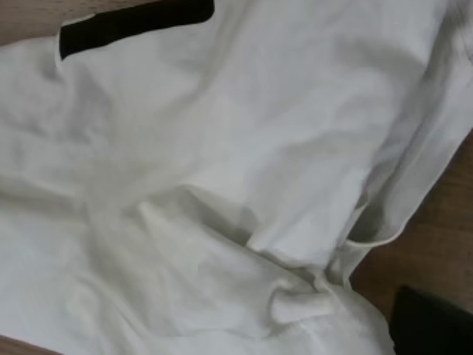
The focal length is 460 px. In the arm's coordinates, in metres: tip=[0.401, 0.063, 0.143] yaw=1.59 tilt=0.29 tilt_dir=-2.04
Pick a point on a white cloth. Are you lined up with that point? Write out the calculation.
White cloth: at (156, 184)
Going straight down, the gripper lands at: (265, 139)
Gap right in the picture ≈ -0.061 m
Gap up in the picture ≈ -0.037 m
Picture right, in the arm's axes = (cos(yaw), sin(yaw)) = (cos(1.59), sin(1.59)) = (-0.019, 1.000)
Picture up, in the arm's axes = (-sin(yaw), cos(yaw)) = (-1.000, -0.019)
Move = gap right × picture right + gap up × picture up = -0.061 × (-0.019, 1.000) + (-0.037) × (-1.000, -0.019) = (0.038, -0.060) m
Goal = tip + move = (0.401, 0.063) + (0.038, -0.060) = (0.439, 0.003) m
Length of the move = √(0.038² + (-0.060)²) = 0.071 m
Lined up (within 0.02 m)? 0.071 ≥ 0.02, so no
